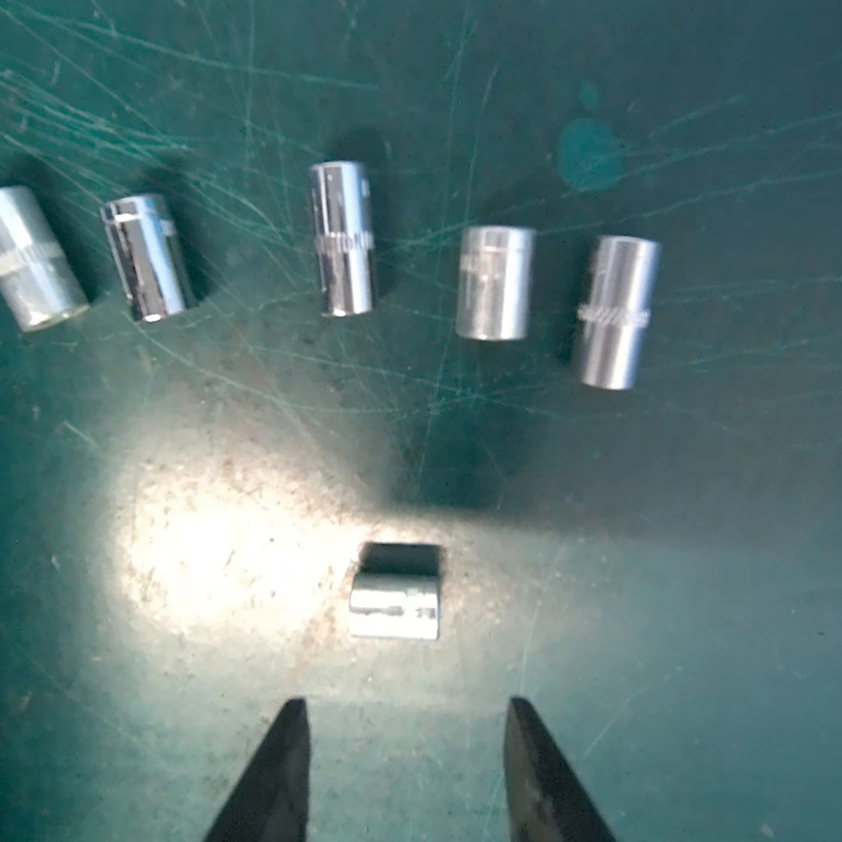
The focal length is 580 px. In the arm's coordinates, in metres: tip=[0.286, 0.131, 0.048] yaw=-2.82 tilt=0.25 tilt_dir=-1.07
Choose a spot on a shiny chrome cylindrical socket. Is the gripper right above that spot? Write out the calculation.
Shiny chrome cylindrical socket: at (8, 225)
Going straight down, the gripper lands at: (399, 654)
Error right in the image ~ -0.072 m
Error up in the image ~ 0.081 m
Image right, in the arm's axes = (cos(yaw), sin(yaw)) = (cos(-2.82), sin(-2.82)) = (-0.949, -0.316)
Image up, in the arm's axes = (-sin(yaw), cos(yaw)) = (0.316, -0.949)
Move = error right * image right + error up * image up = -0.072 * (-0.949, -0.316) + 0.081 * (0.316, -0.949) = (0.094, -0.054) m
New position = tip + move = (0.286, 0.131) + (0.094, -0.054) = (0.380, 0.077) m
Length of the move = sqrt(0.094**2 + (-0.054)**2) = 0.108 m
Lined up (within 0.02 m)? 0.108 >= 0.02, so no
